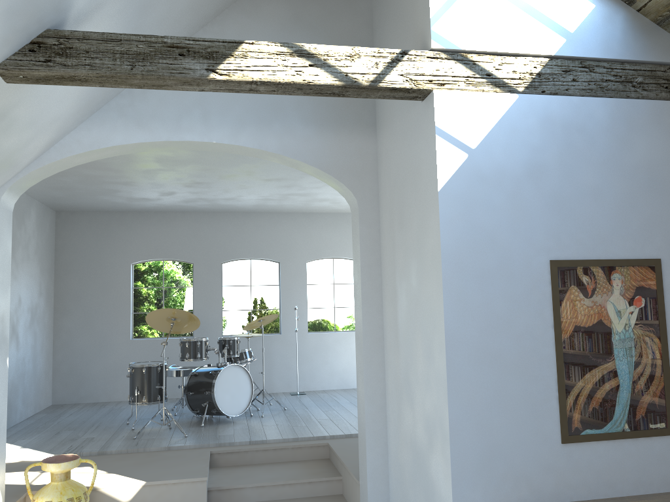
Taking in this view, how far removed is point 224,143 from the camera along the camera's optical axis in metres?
4.39

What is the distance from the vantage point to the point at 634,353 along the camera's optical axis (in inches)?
135

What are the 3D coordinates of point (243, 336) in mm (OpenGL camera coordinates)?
(-1300, -1216, -8263)

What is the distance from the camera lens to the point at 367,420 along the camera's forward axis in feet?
14.4

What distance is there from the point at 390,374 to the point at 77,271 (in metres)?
6.43

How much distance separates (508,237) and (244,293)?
6665 millimetres

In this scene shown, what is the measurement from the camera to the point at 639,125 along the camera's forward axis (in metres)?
3.61

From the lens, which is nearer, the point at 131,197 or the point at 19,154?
the point at 19,154

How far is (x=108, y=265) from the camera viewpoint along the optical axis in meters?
9.05

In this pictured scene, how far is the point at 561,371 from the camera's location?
333cm

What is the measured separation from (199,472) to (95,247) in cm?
521

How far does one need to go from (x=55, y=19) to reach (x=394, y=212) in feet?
7.83

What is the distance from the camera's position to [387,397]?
4383 millimetres

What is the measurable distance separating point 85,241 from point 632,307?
26.1 feet

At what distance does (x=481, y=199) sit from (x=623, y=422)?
60.9 inches

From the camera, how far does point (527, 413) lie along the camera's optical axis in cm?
328

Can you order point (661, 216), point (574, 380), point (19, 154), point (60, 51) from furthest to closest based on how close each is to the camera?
point (19, 154) → point (661, 216) → point (574, 380) → point (60, 51)

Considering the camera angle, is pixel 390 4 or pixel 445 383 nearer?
pixel 445 383

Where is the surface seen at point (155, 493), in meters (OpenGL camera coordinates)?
(-1.46, -1.98, -4.72)

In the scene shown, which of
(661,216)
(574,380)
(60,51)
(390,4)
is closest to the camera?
(60,51)

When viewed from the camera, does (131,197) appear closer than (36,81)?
No

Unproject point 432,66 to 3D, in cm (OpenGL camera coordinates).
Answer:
(57, 108, -340)

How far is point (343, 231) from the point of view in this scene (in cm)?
981
